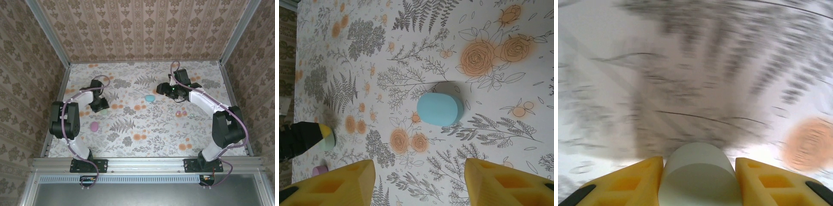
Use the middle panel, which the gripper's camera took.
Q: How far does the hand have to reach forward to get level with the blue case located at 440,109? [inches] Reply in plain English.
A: 4.4 in ahead.
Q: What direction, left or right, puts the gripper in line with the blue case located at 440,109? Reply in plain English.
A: From what I can see, right.
